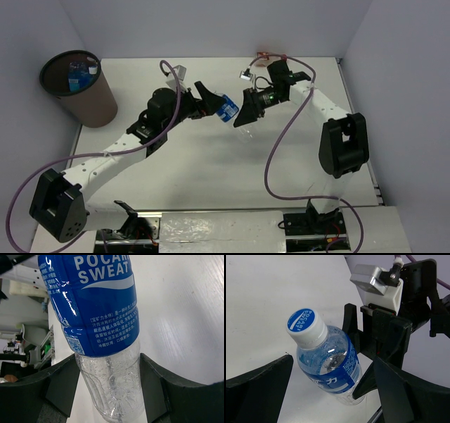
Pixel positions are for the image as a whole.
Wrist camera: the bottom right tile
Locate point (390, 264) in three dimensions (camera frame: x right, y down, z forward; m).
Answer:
(0.229, -0.324, 0.658)

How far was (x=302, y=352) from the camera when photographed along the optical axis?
0.152 meters

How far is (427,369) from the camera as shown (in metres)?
0.645

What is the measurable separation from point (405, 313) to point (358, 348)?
0.331 feet

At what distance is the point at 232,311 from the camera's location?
0.323m

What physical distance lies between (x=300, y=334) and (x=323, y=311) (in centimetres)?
40.6

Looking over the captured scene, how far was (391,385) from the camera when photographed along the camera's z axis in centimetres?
10.1

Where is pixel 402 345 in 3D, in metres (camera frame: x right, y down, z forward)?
(0.085, 0.009, 0.197)

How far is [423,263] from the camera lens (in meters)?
0.226

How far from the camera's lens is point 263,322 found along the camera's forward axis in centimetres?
36.3

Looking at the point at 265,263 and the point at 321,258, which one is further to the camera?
the point at 321,258

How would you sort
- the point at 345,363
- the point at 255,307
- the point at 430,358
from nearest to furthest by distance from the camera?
the point at 345,363, the point at 255,307, the point at 430,358

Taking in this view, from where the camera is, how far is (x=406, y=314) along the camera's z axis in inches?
9.84

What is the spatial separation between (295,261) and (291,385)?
39.9 centimetres

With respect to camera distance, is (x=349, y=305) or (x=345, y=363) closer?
(x=345, y=363)

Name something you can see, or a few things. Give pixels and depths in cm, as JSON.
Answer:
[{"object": "bottle", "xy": [326, 364], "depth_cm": 14.8}]

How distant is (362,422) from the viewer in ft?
1.610

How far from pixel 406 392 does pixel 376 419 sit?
21.03 inches
